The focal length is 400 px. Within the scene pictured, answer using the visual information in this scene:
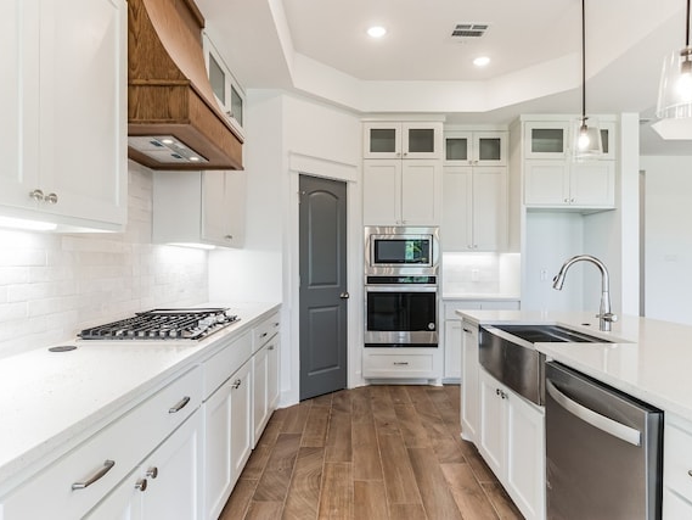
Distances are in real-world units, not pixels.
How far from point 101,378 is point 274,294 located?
2.29 metres

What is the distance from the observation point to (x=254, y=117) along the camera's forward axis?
3.56 meters

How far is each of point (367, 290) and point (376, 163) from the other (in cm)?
130

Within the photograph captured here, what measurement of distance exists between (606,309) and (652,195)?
4468mm

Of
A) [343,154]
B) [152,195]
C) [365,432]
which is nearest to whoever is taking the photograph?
[152,195]

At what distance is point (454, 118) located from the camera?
4.25 meters

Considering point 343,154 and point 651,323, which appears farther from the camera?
point 343,154

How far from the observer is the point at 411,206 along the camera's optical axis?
4118 millimetres

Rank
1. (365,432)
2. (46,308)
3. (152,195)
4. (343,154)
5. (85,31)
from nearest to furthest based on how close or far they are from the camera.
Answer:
1. (85,31)
2. (46,308)
3. (152,195)
4. (365,432)
5. (343,154)

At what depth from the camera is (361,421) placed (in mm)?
3189

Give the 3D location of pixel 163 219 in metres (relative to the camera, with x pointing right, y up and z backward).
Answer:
(-1.13, 0.25, -2.51)

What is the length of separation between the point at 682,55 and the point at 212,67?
2.61 metres

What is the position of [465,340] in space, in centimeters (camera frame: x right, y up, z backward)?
(82, -55, -274)

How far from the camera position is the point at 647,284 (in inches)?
212

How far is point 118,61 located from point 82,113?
35cm

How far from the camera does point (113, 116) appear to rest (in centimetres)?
151

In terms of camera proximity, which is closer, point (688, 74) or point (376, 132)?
point (688, 74)

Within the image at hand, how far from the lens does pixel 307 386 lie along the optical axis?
369 cm

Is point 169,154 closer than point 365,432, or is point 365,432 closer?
point 169,154

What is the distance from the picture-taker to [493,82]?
3967mm

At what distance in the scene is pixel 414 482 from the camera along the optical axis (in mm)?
2306

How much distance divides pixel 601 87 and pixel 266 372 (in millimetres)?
3649

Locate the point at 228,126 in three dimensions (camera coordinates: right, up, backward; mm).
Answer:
(-616, 700, -2109)
